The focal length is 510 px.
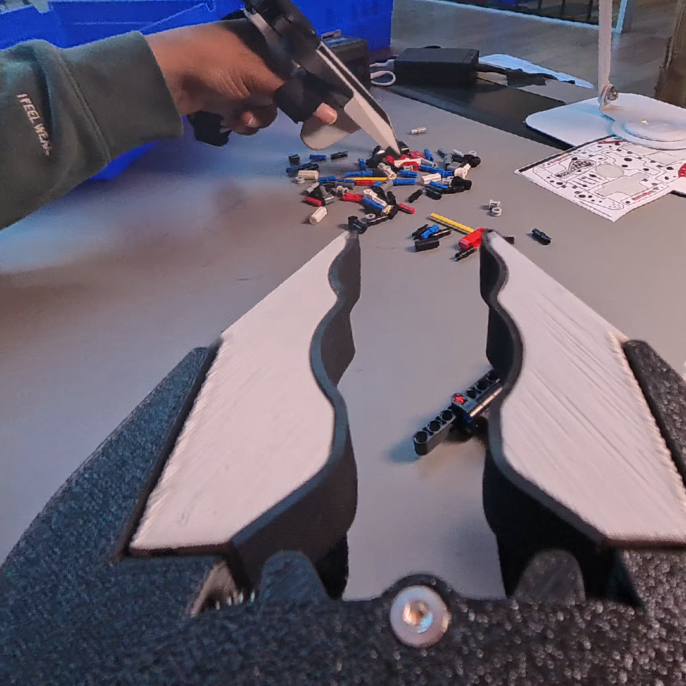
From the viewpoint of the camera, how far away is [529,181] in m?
0.399

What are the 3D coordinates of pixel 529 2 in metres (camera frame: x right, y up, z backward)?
(1.693, 3.105, -4.096)

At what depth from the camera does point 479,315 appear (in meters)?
0.288

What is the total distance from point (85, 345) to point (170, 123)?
0.576 ft

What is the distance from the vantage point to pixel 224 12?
1.969 ft

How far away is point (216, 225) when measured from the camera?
0.402 metres

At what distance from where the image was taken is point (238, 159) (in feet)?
1.607

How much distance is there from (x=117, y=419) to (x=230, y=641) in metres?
0.236

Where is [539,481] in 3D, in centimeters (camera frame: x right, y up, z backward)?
(2.7, -1.8, -6.9)

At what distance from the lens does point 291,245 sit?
1.205 ft

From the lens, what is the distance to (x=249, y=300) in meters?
0.327

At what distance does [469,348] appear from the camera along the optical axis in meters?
0.271

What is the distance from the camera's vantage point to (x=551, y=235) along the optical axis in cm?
33.8

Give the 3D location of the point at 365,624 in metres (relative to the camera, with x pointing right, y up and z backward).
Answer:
(0.003, -0.028, -0.055)
